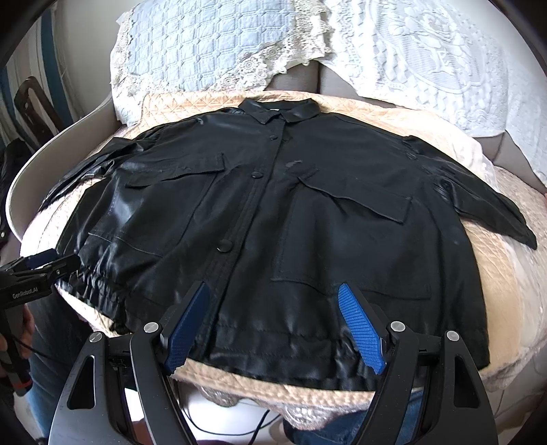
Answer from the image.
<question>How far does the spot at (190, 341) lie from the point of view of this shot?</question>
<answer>8.0cm</answer>
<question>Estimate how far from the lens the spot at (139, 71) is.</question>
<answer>44.3cm</answer>
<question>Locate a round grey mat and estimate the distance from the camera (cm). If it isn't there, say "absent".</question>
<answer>absent</answer>
